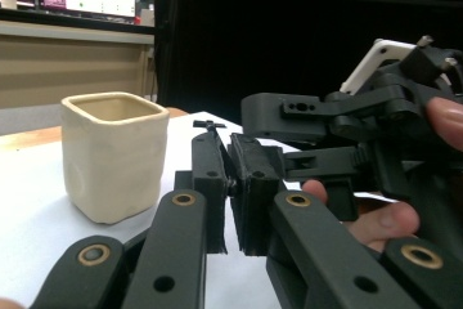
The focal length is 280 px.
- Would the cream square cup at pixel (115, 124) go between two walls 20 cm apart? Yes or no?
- yes
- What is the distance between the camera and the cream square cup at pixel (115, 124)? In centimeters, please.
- about 22.0 cm
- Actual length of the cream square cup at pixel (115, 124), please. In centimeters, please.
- about 13.3 cm
